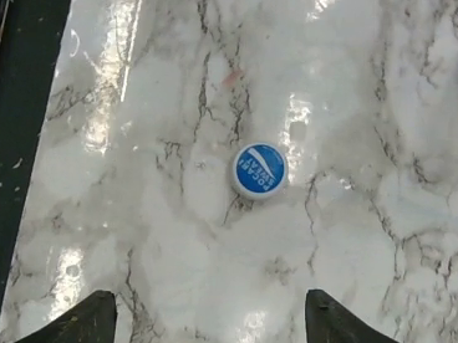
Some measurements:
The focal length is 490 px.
### How far am I from the blue bottle cap, measured at the fingertips? A rough figure will do. Answer in a sentence.
The gap from the gripper tips to the blue bottle cap is around 116 mm.

